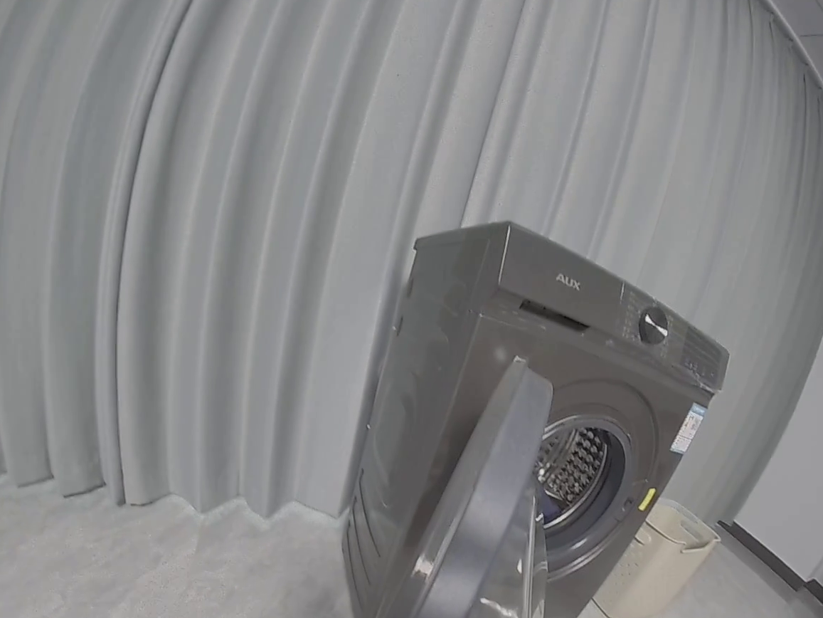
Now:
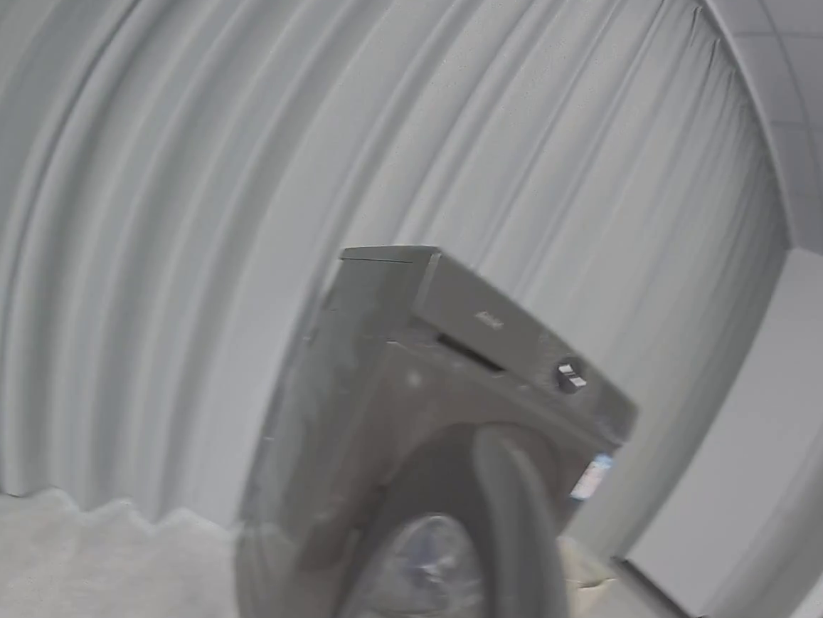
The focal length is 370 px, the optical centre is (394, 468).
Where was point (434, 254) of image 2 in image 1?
[506, 227]
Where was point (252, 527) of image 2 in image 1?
[358, 512]
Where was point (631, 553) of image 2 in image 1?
[737, 516]
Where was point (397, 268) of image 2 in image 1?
[472, 245]
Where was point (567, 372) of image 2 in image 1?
[651, 322]
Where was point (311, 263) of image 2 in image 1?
[385, 256]
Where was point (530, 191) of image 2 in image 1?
[583, 150]
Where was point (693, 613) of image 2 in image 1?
[802, 577]
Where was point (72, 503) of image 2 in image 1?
[189, 507]
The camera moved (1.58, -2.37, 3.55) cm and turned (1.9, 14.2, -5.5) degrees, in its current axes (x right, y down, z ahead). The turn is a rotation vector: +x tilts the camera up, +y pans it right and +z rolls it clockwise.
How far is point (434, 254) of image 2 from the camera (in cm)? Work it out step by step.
Same point in image 1: (506, 227)
Lens distortion: too large to triangulate
Estimated depth ≈ 39.4 cm
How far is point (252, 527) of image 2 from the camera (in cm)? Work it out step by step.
Same point in image 1: (358, 512)
Lens distortion: small
Without the rotation = (358, 512) rotated by (-1.9, -14.2, 5.5) degrees = (256, 519)
Parallax in y = 519 - 527 = -8 px, too small to triangulate
Estimated depth ≈ 82.1 cm
